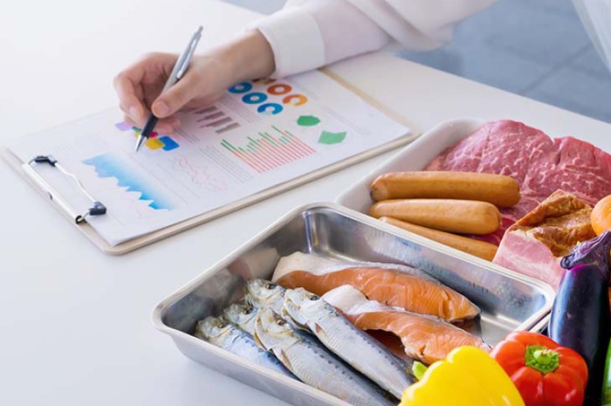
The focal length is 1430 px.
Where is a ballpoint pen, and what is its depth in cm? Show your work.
Pixel: (170, 83)
Opposite edges: (135, 151), (201, 26)
Size in pixels = √((201 − 135)² + (151 − 26)²) = 141 px
Actual size ≈ 13.0 cm
Distance = focal length × actual size / size in pixels = 1430 × 13.0 / 141 = 131.8 cm
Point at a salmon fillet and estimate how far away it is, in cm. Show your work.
Pixel: (389, 291)
Opposite edges: (281, 277), (477, 306)
Size in pixels = √((477 − 281)² + (306 − 277)²) = 198 px
Actual size ≈ 14.6 cm
Distance = focal length × actual size / size in pixels = 1430 × 14.6 / 198 = 105.4 cm
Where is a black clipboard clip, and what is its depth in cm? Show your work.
Pixel: (55, 196)
Opposite edges: (30, 161), (101, 215)
Size in pixels = √((101 − 30)² + (215 − 161)²) = 89 px
Actual size ≈ 7.5 cm
Distance = focal length × actual size / size in pixels = 1430 × 7.5 / 89 = 120.5 cm
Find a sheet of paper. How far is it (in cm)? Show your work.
Pixel: (209, 152)
Opposite edges: (51, 183), (404, 127)
Size in pixels = √((404 − 51)² + (183 − 127)²) = 357 px
Actual size ≈ 31.5 cm
Distance = focal length × actual size / size in pixels = 1430 × 31.5 / 357 = 126.2 cm
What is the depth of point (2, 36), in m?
1.52
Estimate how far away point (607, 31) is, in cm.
141.0
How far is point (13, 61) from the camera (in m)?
1.46
